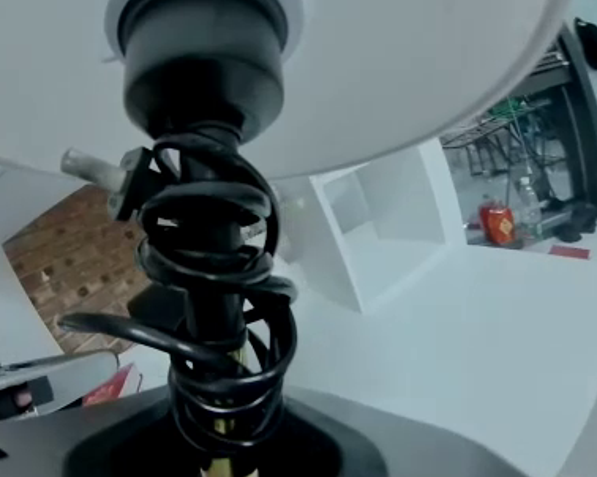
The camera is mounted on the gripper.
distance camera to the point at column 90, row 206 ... 27.4 in
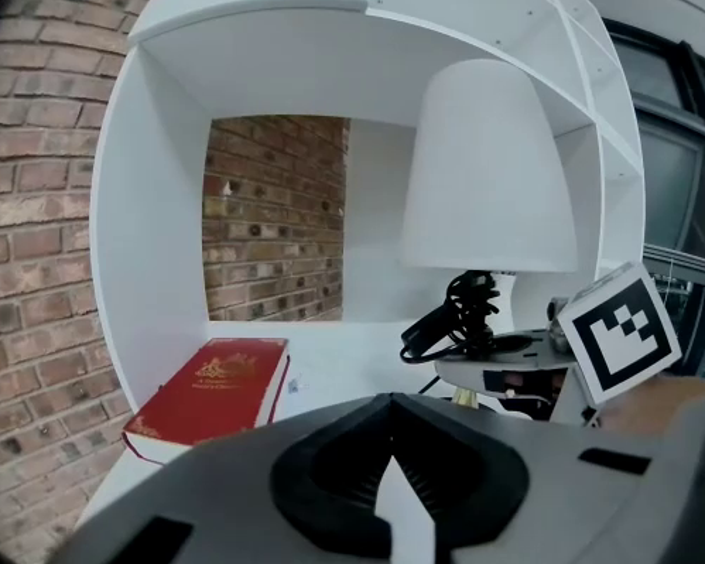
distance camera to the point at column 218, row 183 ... 19.0 in
